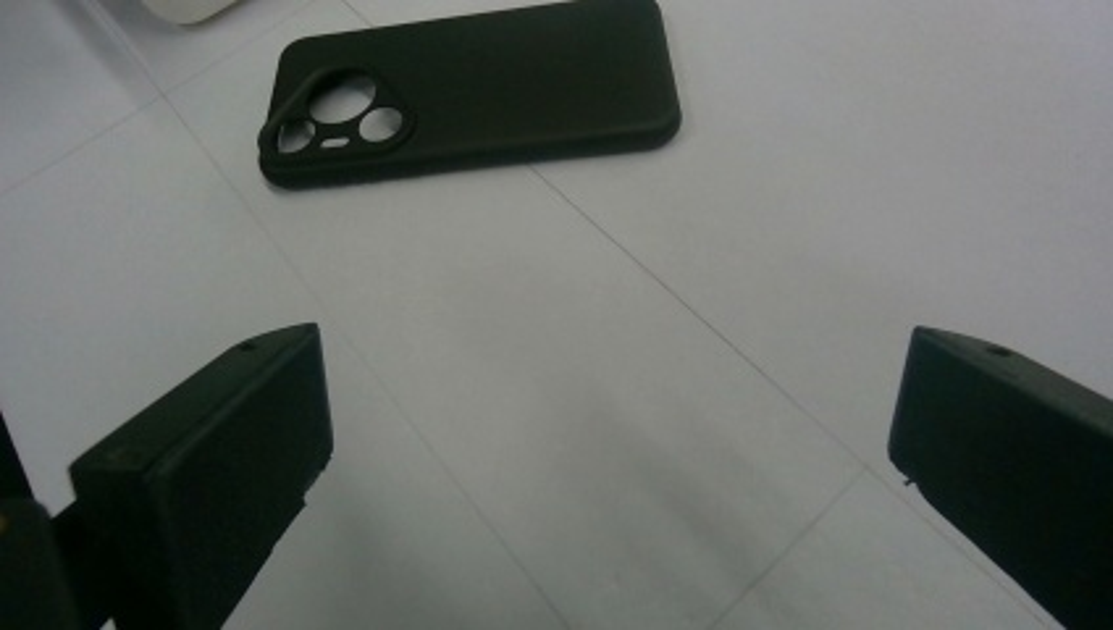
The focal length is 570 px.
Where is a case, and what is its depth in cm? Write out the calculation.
Location: (486, 85)
Endpoints: (268, 113), (669, 68)
Size in pixels = √((669 - 268)² + (113 - 68)²) = 404 px
Actual size ≈ 16.1 cm
Distance = focal length · actual size / size in pixels = 570 · 16.1 / 404 = 22.7 cm
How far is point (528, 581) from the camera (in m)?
0.16
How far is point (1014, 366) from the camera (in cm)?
7.6
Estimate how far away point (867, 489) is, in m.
0.16
